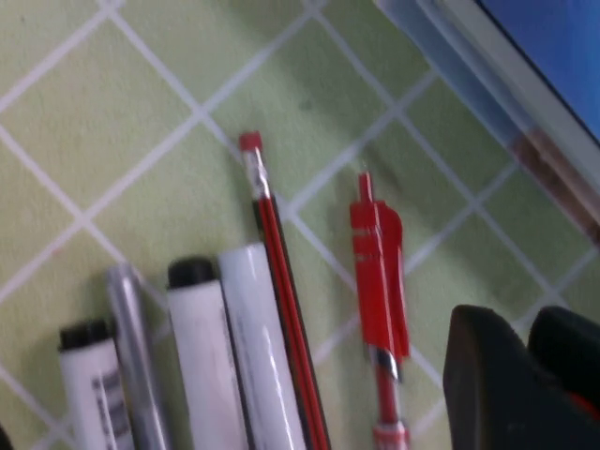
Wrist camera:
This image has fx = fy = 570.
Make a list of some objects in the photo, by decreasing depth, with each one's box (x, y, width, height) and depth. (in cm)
- red pen: [240, 131, 91, 319]; 17.2 cm
- red pen: [350, 172, 60, 278]; 16.9 cm
- silver pen: [107, 263, 65, 187]; 16.2 cm
- white marker: [218, 244, 88, 206]; 16.0 cm
- white marker: [168, 257, 80, 193]; 15.6 cm
- white marker: [59, 320, 76, 130]; 15.6 cm

